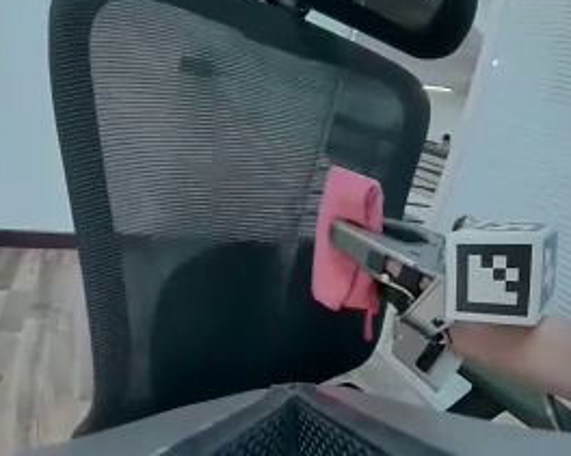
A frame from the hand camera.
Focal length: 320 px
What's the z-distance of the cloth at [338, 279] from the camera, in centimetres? 33.2
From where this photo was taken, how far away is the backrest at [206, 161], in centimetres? 33.2
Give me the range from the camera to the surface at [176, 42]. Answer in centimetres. 28.6
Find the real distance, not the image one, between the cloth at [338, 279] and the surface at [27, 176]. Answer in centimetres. 162.7
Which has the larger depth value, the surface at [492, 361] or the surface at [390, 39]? surface at [390, 39]
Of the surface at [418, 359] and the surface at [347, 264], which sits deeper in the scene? surface at [347, 264]
